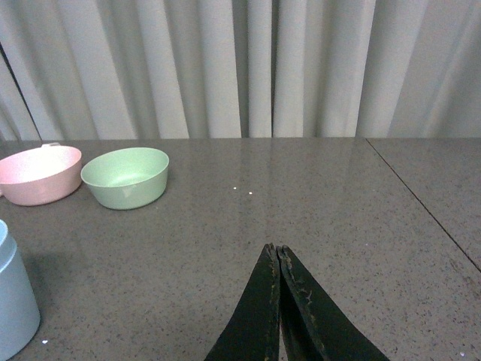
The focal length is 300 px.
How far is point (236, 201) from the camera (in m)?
0.416
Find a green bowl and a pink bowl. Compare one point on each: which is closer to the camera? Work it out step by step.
Green bowl: at (125, 178), depth ≈ 46.8 cm
Pink bowl: at (22, 183), depth ≈ 38.0 cm
Depths: 38.0 < 46.8
Answer: pink bowl
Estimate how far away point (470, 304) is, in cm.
26.9
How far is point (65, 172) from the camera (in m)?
0.408
